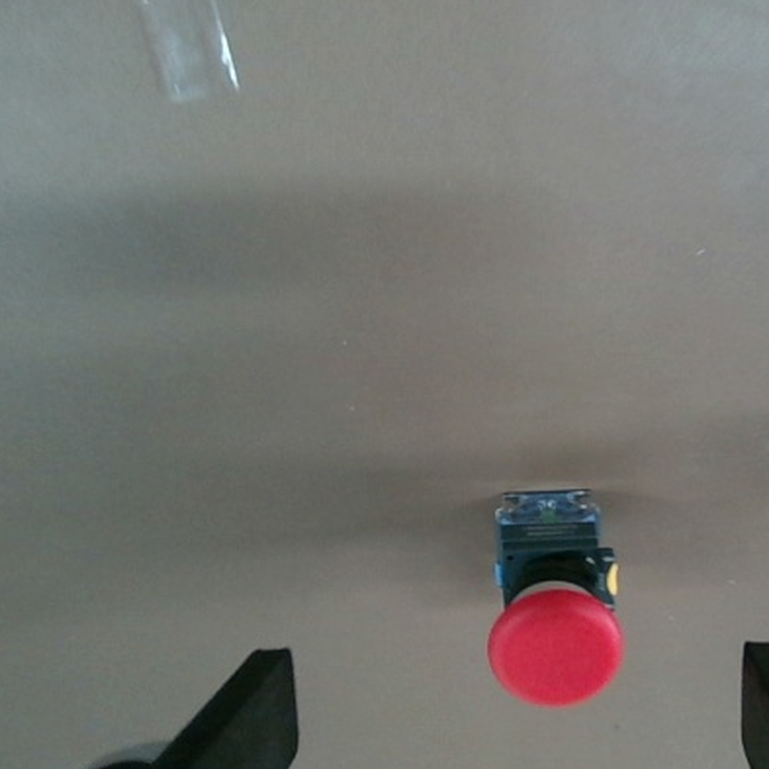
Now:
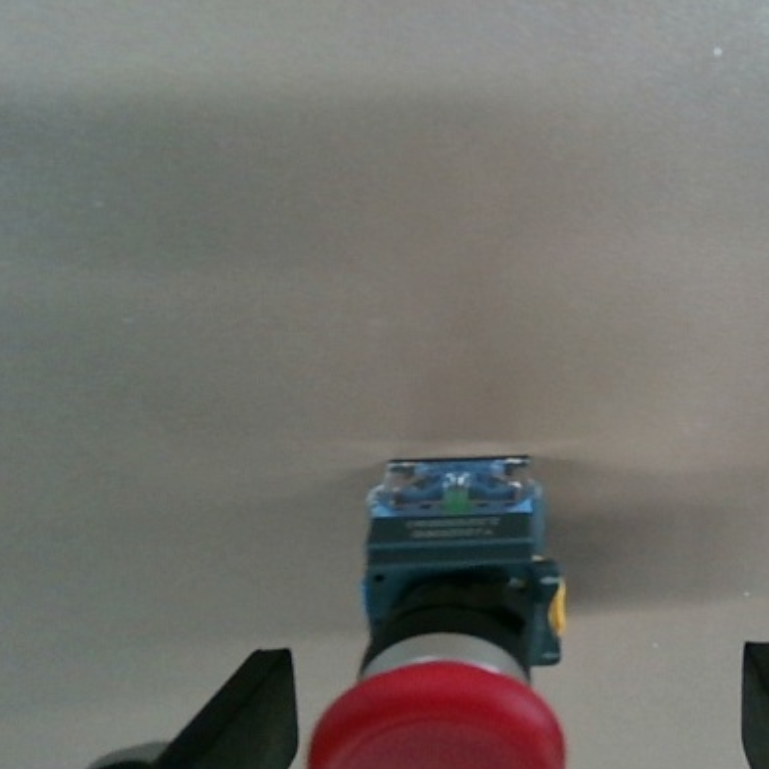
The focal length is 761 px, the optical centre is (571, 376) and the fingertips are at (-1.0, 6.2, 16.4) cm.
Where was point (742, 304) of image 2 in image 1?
[720, 392]
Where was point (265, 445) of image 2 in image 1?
[426, 482]
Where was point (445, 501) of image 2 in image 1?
[542, 516]
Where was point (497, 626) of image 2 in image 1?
[582, 579]
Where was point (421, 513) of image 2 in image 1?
[529, 522]
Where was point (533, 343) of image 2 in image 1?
[590, 418]
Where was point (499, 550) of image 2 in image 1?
[579, 542]
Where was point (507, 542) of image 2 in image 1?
[583, 538]
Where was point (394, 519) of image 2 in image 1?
[514, 526]
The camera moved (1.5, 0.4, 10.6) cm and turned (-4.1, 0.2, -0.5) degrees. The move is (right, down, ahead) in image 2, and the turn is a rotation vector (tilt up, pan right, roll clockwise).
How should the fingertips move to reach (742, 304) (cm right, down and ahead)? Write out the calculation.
Same point in image 1: (720, 392)
Lens distortion: small, but the shift is too small to rely on once the turn is undone
Depth by eye ≈ 16.8 cm
Right of the camera = (x − centre x) × depth / focal length = (742 − 571) × 16.8 / 761 = 3.8 cm
Down from the camera = (y − centre y) × depth / focal length = (304 − 376) × 16.8 / 761 = -1.6 cm
Offset = (right, down, depth) − fingertips = (3.8, -1.6, 16.8) − (-1.0, 6.2, 16.4) = (4.8, -7.8, 0.4) cm
Between the fingers? no
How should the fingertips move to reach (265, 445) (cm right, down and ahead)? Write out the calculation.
Same point in image 1: (426, 482)
Lens distortion: small
Corrected for the turn = (426, 482) rotated by (4.1, -0.2, 0.5) degrees = (424, 426)
Shift in x = 424 − 265 = 159 px
Pixels from centre = 424 − 571 = -147 px
Depth = (focal length × move right − pixels from centre × move ahead) / shift = (761 × 1.5 − (-147) × 10.6) / 159 = (1141.5 − (-1558.2)) / 159 = 2699.7 / 159 = 17.0 cm
Right of the camera = (x − centre x) × depth / focal length = (265 − 571) × 17.0 / 761 = -6.8 cm
Down from the camera = (y − centre y) × depth / focal length = (445 − 376) × 17.0 / 761 = 1.5 cm
Offset = (right, down, depth) − fingertips = (-6.8, 1.5, 17.0) − (-1.0, 6.2, 16.4) = (-5.8, -4.7, 0.6) cm
Between the fingers? no
